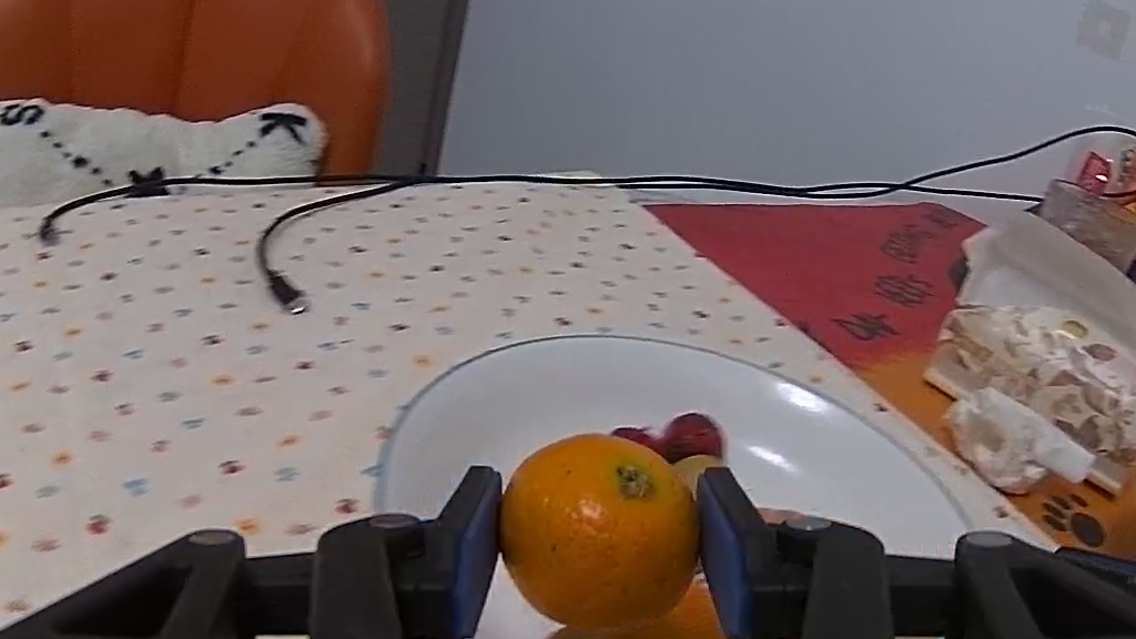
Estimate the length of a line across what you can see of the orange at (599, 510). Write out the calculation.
Physical span ≈ 3.4 cm
Endpoints: (599, 434), (599, 630)
Span in pixels = 630 - 434 = 196 px
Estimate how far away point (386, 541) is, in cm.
10.1
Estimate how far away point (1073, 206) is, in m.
0.46
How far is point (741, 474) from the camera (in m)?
0.32
